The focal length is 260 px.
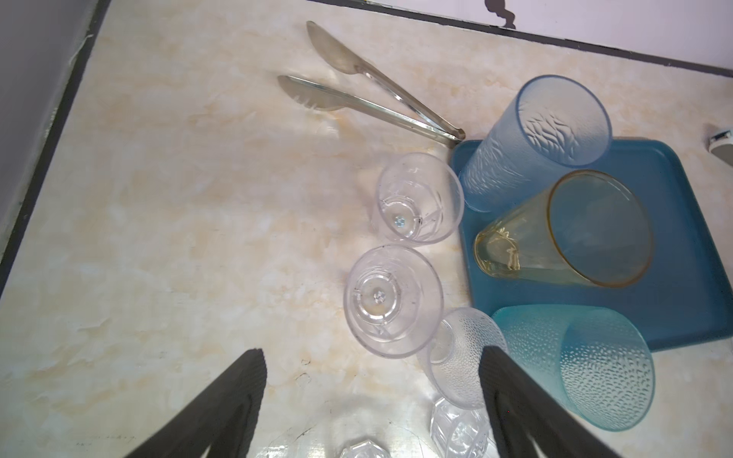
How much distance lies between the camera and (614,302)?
13.03 inches

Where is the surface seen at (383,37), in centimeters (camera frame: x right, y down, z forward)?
(2.1, -25.5, 38.3)

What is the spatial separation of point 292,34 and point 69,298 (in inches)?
14.88

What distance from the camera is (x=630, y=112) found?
1.389ft

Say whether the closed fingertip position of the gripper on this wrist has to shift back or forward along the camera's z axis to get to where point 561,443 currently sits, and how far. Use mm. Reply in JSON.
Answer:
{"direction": "back", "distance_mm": 38}

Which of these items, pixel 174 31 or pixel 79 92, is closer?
pixel 79 92

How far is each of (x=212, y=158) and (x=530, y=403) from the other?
0.342 meters

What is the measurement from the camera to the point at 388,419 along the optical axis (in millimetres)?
261

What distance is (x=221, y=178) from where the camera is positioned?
294mm

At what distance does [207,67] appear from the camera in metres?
0.326

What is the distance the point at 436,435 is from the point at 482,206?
0.239m

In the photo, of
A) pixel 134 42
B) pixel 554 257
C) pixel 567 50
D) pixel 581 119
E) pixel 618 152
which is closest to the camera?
pixel 554 257

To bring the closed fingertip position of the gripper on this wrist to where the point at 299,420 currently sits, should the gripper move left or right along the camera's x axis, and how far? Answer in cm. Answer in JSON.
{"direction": "left", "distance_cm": 6.9}

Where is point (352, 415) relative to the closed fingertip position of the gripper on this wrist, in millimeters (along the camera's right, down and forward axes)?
(-17, 133, 161)

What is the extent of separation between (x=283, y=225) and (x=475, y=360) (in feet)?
0.745

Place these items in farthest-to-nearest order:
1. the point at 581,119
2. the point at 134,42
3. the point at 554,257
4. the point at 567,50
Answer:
the point at 567,50 > the point at 134,42 > the point at 581,119 > the point at 554,257

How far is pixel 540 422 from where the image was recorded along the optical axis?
63 millimetres

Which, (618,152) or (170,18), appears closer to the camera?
(170,18)

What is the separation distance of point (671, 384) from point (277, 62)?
2.081 feet

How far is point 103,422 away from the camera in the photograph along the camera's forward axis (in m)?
0.226

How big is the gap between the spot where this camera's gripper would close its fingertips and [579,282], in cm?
17.9

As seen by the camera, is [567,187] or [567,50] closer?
[567,187]

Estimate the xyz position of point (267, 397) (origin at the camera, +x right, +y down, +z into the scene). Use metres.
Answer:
(-0.100, 0.163, 0.249)

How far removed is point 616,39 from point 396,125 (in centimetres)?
47.8

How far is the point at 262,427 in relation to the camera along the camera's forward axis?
0.243 metres

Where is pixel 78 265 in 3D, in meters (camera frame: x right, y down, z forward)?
(-0.287, 0.042, 0.252)

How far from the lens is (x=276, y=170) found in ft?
1.007
